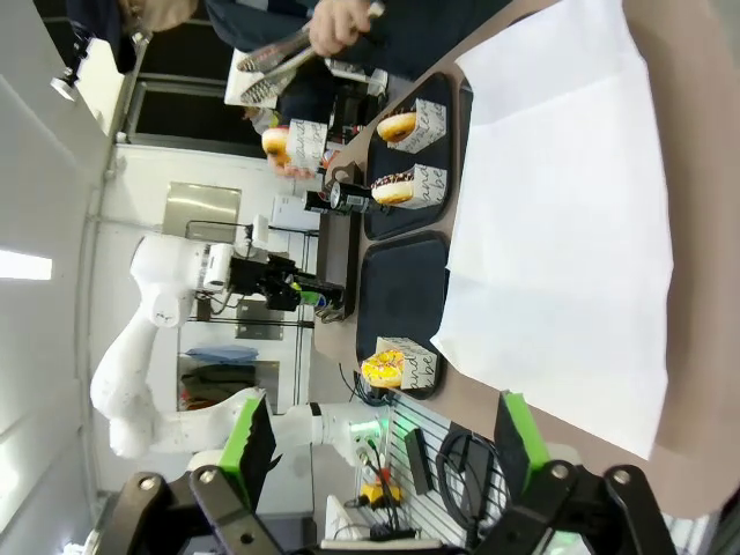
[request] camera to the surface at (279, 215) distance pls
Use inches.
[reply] Depth: 133.6in.
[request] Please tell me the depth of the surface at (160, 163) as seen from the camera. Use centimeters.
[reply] It's about 326.0cm away.
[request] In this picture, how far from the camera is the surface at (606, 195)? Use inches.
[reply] 12.8in.
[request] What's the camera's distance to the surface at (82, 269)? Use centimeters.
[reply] Around 292.0cm.
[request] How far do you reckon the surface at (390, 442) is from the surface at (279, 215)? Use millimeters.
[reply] Looks like 2732mm.
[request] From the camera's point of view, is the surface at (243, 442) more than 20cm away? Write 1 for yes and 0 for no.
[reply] 0
